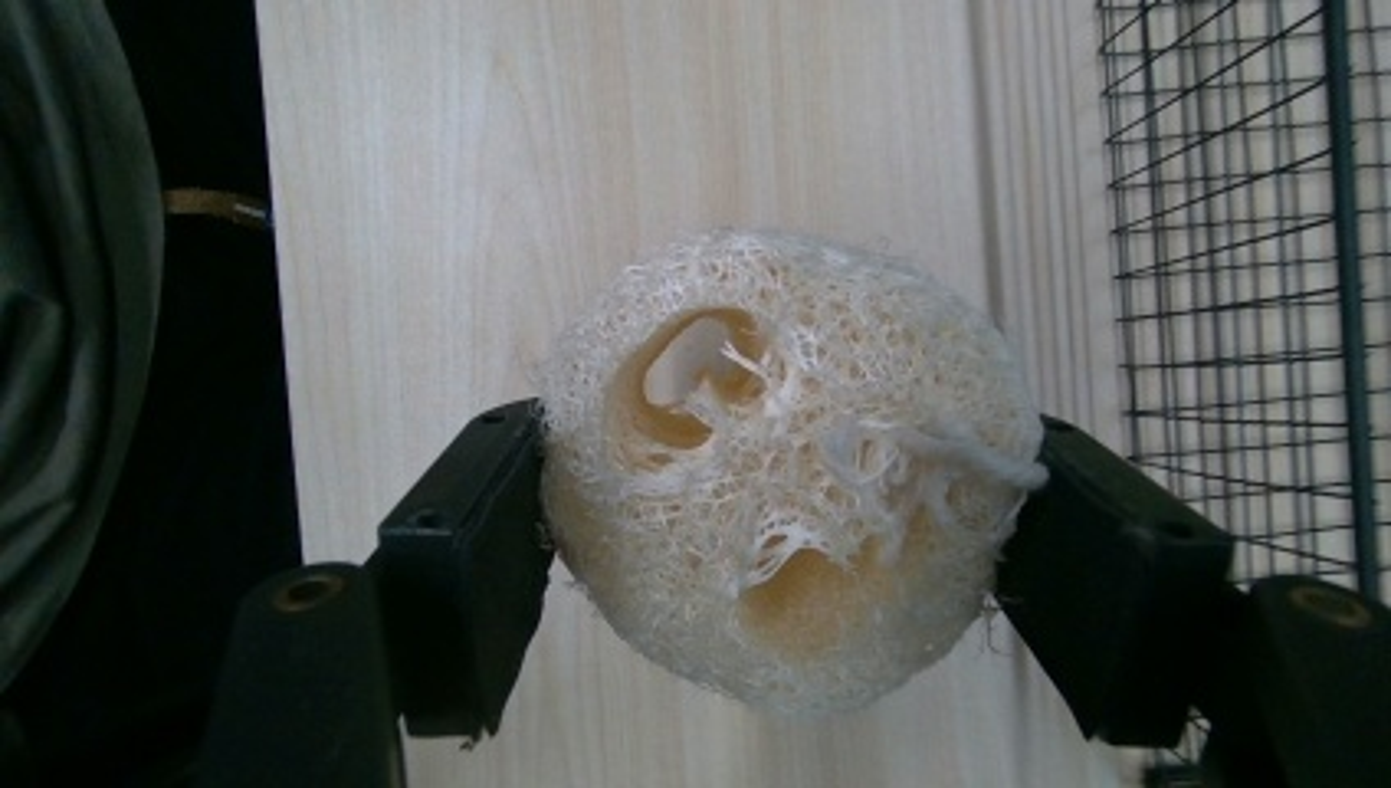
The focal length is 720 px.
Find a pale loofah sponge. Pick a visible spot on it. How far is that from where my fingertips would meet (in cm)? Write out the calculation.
Where the fingertips would meet: pixel (750, 435), depth ~ 11.2 cm
Pale loofah sponge: pixel (795, 435), depth ~ 6.7 cm
Ahead = object depth - fingertip depth = 6.7 - 11.2 = -4.5 cm
Right of the fingertips ~ 0.1 cm
Down from the fingertips ~ -0.3 cm
Distance = sqrt(ahead**2 + right**2 + down**2) = sqrt((-4.5)**2 + 0.1**2 + (-0.3)**2) = 4.5 cm
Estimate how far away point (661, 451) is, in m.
0.07
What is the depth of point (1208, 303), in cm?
20.9
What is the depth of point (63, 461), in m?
0.27
